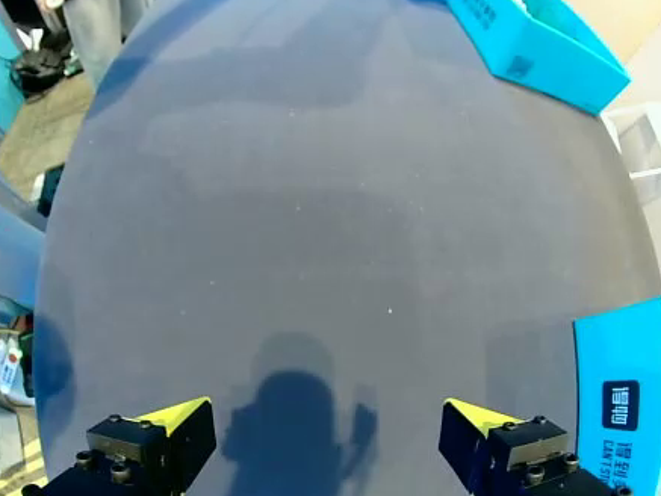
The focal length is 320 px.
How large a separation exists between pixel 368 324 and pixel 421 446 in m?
0.129

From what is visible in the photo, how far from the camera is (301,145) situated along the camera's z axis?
339 millimetres

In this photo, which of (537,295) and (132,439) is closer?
(132,439)

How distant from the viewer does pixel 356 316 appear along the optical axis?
0.281 meters

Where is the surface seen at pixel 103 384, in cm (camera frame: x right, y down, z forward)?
(-22.4, 12.6, 23.2)

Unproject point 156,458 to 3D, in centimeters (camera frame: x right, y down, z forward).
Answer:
(-4.7, 5.5, 6.2)

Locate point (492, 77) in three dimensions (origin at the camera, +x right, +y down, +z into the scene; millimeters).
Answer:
(270, -298, 436)

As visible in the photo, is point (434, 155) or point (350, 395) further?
point (434, 155)

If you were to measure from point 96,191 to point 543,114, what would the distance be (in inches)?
26.45

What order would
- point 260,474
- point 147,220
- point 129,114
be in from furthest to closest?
point 129,114 > point 147,220 > point 260,474

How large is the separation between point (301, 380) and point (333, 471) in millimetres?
90

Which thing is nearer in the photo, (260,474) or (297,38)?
(260,474)

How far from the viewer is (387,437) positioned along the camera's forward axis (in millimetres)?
245

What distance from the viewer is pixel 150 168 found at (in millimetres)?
316

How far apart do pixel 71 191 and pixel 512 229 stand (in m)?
0.538

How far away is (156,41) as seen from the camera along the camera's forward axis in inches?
16.02

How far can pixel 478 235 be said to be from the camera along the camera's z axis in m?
0.323

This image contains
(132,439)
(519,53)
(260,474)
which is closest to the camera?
(132,439)

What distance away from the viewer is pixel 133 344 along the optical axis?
0.250 meters

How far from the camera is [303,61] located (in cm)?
39.4

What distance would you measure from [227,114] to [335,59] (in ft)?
0.576

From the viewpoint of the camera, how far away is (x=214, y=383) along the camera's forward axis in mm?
248

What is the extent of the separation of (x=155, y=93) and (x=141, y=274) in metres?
0.266
